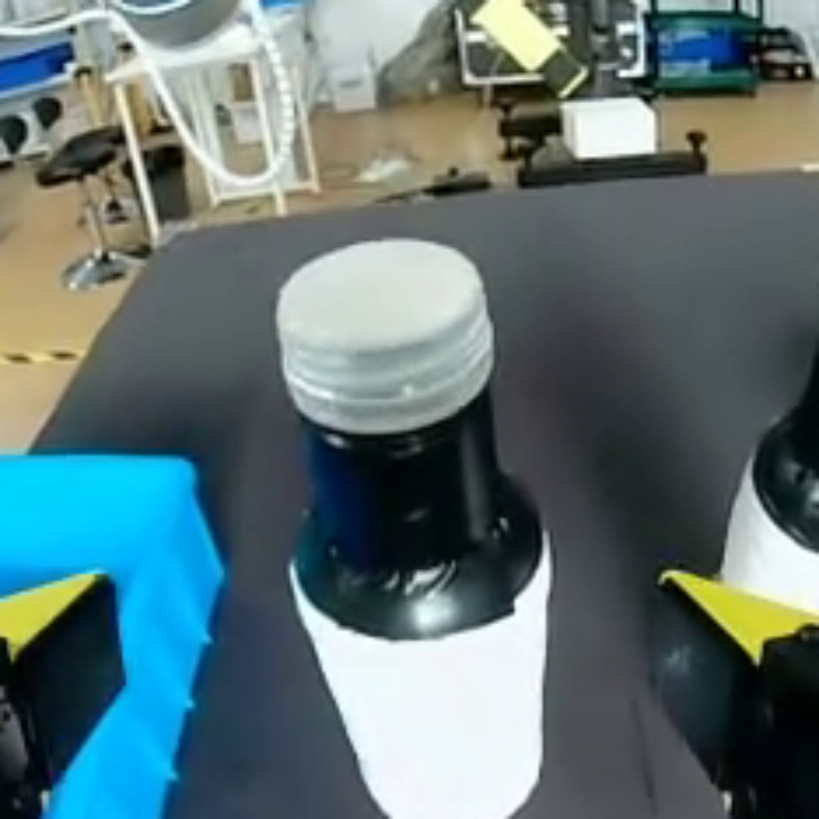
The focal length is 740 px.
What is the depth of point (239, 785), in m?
0.234
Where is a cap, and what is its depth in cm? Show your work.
Pixel: (383, 323)
Opposite edges: (278, 337), (491, 337)
Size in pixels = 491 - 278 = 213 px
True size ≈ 3.7 cm
Depth = focal length * true size / size in pixels = 740 * 3.7 / 213 = 12.9 cm
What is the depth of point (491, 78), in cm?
360.7
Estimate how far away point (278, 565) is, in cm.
33.3
